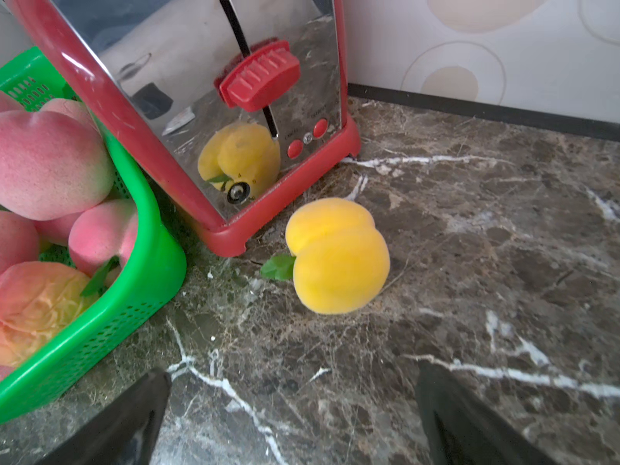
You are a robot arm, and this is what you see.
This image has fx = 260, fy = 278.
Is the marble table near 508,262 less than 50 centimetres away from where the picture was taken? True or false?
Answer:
true
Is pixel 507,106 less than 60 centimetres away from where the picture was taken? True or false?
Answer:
true
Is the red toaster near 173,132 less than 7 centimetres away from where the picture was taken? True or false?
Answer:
false
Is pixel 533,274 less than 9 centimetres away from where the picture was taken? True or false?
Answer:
false
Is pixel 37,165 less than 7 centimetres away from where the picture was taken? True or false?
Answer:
false
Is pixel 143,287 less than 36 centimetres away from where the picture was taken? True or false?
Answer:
true
